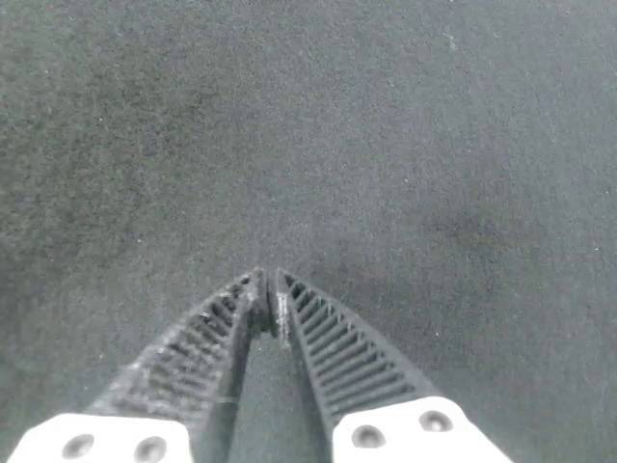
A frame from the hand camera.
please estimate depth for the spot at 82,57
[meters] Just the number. 0.187
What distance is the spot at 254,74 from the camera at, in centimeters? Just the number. 20.3
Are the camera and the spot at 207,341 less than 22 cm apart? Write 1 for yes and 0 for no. 1
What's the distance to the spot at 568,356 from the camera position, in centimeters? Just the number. 19.3
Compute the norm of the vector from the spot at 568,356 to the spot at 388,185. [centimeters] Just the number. 11.0
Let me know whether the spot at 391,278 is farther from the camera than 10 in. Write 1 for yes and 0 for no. 0
